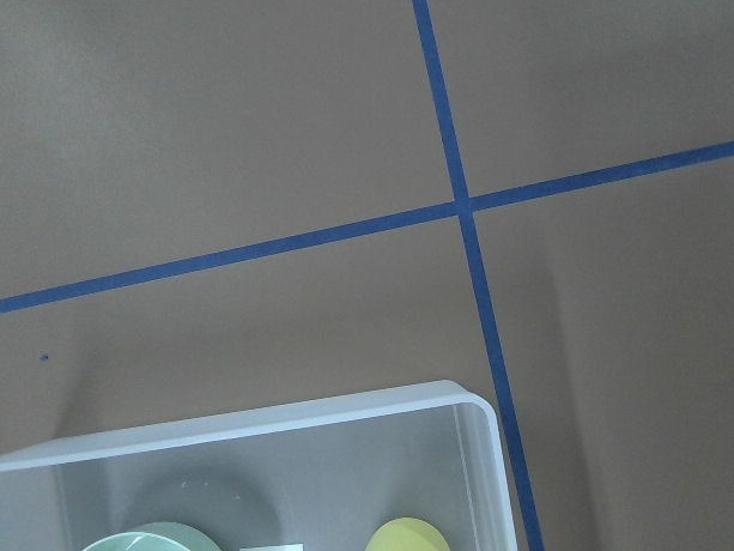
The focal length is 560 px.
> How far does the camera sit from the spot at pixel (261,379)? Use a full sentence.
From the viewpoint of this photo, the spot at pixel (261,379) is 39.5 cm away.
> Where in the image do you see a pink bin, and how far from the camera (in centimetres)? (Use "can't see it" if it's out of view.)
can't see it
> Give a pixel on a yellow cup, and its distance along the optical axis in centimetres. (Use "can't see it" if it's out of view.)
(405,542), 34.8 cm
